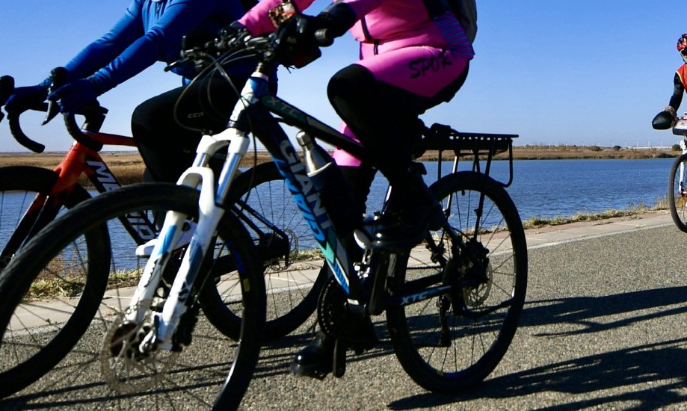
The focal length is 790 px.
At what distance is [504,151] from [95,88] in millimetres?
1700

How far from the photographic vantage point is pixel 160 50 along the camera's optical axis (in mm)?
3345

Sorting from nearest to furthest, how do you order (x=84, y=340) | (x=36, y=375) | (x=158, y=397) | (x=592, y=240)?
(x=158, y=397) < (x=36, y=375) < (x=84, y=340) < (x=592, y=240)

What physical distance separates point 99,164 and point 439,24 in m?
1.46

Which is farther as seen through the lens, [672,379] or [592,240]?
[592,240]

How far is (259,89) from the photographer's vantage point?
2.34 meters

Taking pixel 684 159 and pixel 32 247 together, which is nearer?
pixel 32 247

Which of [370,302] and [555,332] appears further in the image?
[555,332]

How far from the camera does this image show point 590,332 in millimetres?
3928

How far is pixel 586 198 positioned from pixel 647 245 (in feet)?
39.2

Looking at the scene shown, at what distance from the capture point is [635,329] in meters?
3.97

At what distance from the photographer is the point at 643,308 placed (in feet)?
14.8

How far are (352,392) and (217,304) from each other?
59cm

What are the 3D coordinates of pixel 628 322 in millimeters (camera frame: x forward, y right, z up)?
(4153, 1442, -577)

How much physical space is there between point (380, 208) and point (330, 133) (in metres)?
0.43

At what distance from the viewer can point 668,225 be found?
8938mm

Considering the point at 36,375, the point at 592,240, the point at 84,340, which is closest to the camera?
the point at 36,375

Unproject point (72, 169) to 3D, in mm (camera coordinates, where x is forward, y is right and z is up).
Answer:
(3032, -1041, 144)

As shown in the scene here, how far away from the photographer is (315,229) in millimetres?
2542

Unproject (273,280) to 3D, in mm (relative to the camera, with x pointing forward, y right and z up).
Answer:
(4849, -424, -436)

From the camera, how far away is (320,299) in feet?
8.59

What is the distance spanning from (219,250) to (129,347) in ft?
1.16

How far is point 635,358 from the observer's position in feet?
11.2
